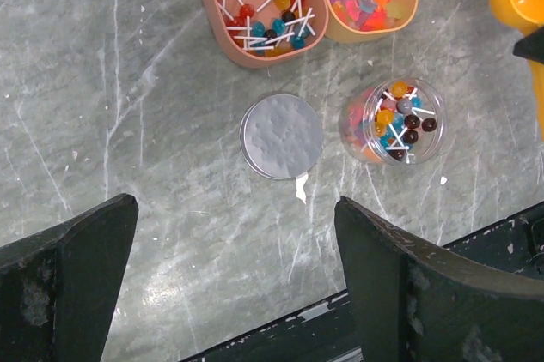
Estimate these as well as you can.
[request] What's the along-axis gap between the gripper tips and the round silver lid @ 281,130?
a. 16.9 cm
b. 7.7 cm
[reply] a
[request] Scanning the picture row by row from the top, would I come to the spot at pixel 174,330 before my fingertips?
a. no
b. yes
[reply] a
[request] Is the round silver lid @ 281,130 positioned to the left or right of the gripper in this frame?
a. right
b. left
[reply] a
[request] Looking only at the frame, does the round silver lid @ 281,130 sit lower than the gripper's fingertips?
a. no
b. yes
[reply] a
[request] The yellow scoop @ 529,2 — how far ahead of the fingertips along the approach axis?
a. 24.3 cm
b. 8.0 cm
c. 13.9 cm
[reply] a
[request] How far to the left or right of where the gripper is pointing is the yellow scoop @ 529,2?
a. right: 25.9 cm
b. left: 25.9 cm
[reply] a
